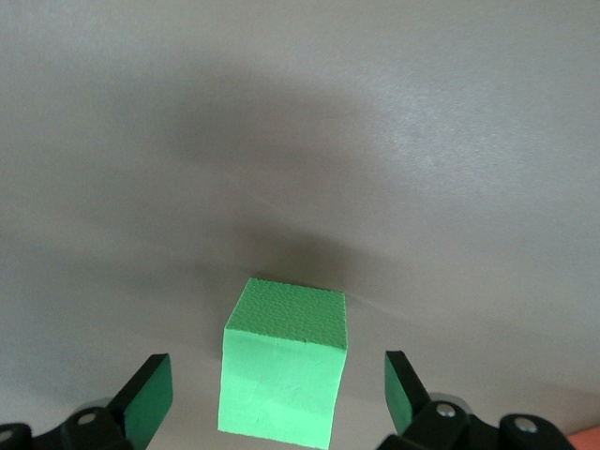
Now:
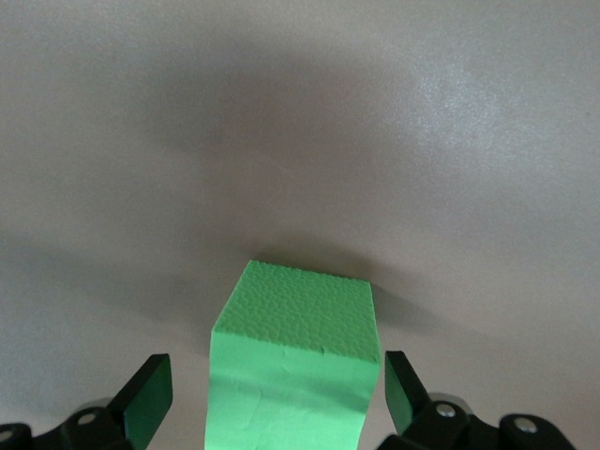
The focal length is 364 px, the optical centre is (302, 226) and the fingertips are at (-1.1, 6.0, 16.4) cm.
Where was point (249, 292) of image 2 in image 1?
[250, 301]
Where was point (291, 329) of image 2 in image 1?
[282, 326]
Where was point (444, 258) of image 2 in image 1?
[413, 263]
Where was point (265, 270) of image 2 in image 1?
[262, 285]
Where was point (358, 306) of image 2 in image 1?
[333, 310]
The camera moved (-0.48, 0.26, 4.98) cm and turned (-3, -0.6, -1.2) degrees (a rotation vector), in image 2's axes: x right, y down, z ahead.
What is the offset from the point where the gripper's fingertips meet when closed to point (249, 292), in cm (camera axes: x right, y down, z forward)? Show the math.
In image 1: (250, 301)
Lens distortion: small
Without the rotation = (250, 301) rotated by (3, 0.6, 1.2) degrees = (253, 280)
Parallax in y = 280 − 292 = -12 px
Pixels from centre = 280 − 226 = 54 px
Depth = (focal length × move down − pixels from centre × move ahead) / parallax = (364 × 0.26 − 54 × 4.98) / (-12) = (94.64 − 268.92) / (-12) = -174.28 / (-12) = 14.5 cm
Right of the camera = (x − centre x) × depth / focal length = (249 − 302) × 14.5 / 364 = -2.1 cm
Down from the camera = (y − centre y) × depth / focal length = (292 − 226) × 14.5 / 364 = 2.6 cm
From the fingertips = (right, down, depth) − fingertips = (-2.1, 2.6, 14.5) − (-1.1, 6.0, 16.4) = (-1.0, -3.4, -1.9) cm
Between the fingers? no
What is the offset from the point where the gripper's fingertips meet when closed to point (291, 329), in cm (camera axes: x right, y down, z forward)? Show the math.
In image 1: (282, 326)
Lens distortion: small
Without the rotation = (282, 326) rotated by (3, 0.6, 1.2) degrees = (284, 305)
Parallax in y = 305 − 329 = -24 px
Pixels from centre = 305 − 226 = 79 px
Depth = (focal length × move down − pixels from centre × move ahead) / parallax = (364 × 0.26 − 79 × 4.98) / (-24) = (94.64 − 393.42) / (-24) = -298.78 / (-24) = 12.4 cm
Right of the camera = (x − centre x) × depth / focal length = (291 − 302) × 12.4 / 364 = -0.4 cm
Down from the camera = (y − centre y) × depth / focal length = (329 − 226) × 12.4 / 364 = 3.5 cm
From the fingertips = (right, down, depth) − fingertips = (-0.4, 3.5, 12.4) − (-1.1, 6.0, 16.4) = (0.7, -2.5, -4.0) cm
Between the fingers? no
